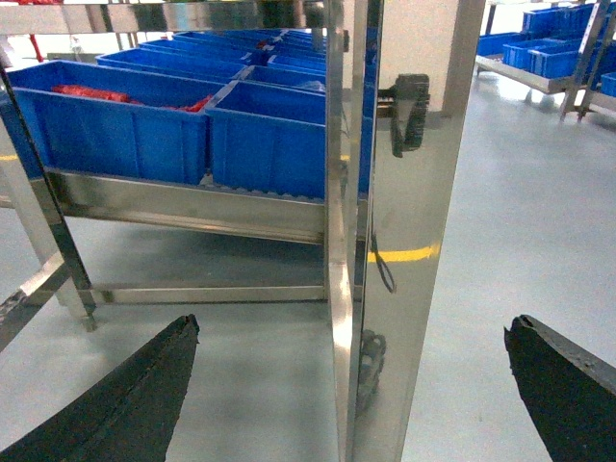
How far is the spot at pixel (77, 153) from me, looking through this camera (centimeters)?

83.8 centimeters

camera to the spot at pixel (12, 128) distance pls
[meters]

0.663 meters

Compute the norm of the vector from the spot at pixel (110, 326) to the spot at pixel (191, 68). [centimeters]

99.4 centimeters

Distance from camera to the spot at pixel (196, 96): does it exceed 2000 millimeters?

no

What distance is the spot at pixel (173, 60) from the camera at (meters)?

1.427 meters

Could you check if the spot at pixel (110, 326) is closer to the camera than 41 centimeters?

no

